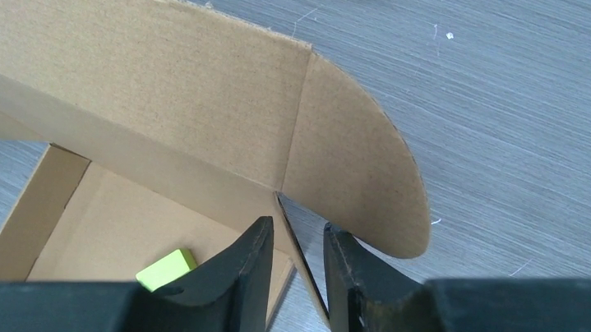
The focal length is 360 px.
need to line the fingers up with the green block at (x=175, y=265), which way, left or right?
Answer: From what I can see, left.
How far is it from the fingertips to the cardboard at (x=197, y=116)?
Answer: Close to 5.9 centimetres.
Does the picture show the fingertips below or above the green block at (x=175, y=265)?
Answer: In the picture, the fingertips are above the green block at (x=175, y=265).
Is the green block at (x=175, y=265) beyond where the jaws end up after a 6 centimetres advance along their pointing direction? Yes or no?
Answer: Yes.
